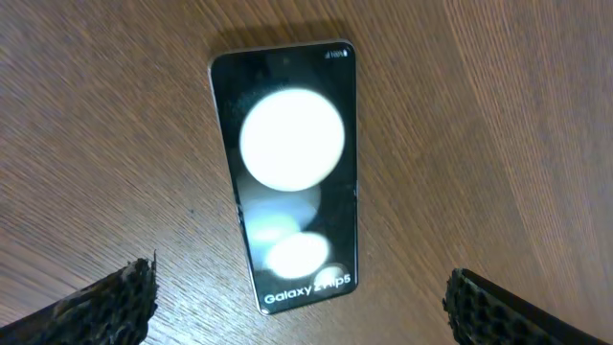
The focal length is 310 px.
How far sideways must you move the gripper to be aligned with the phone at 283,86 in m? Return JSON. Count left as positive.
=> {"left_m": 0.010}
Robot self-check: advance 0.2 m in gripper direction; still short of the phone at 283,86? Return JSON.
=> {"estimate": false}
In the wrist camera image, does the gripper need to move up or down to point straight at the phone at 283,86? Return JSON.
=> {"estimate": "up"}
